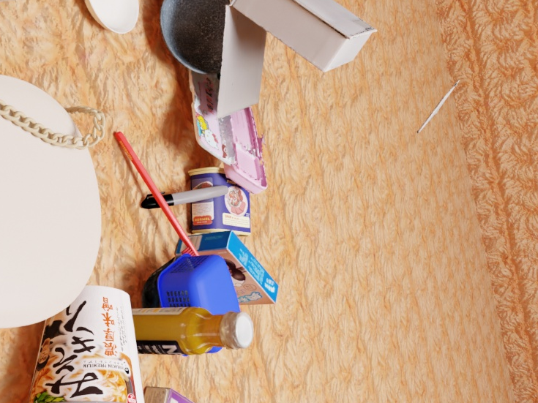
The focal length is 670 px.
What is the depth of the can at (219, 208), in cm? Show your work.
Endpoints: (218, 167), (218, 231)
Physical size ≈ 9.6 cm
Size in the image = 231 - 167 = 64 px
Depth = focal length * physical size / size in the image = 670 * 9.6 / 64 = 100.5 cm
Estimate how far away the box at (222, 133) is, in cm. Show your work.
Endpoints: (189, 71), (264, 190)
Physical size ≈ 21.0 cm
Size in the image = sqrt((264 - 189)^2 + (190 - 71)^2) = 141 px
Depth = focal length * physical size / size in the image = 670 * 21.0 / 141 = 99.8 cm
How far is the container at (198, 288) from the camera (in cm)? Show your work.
Endpoints: (157, 284), (233, 284)
Physical size ≈ 9.5 cm
Size in the image = 233 - 157 = 76 px
Depth = focal length * physical size / size in the image = 670 * 9.5 / 76 = 83.8 cm
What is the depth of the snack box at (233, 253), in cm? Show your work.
Endpoints: (209, 232), (266, 303)
Physical size ≈ 13.1 cm
Size in the image = sqrt((266 - 209)^2 + (303 - 232)^2) = 91 px
Depth = focal length * physical size / size in the image = 670 * 13.1 / 91 = 96.5 cm
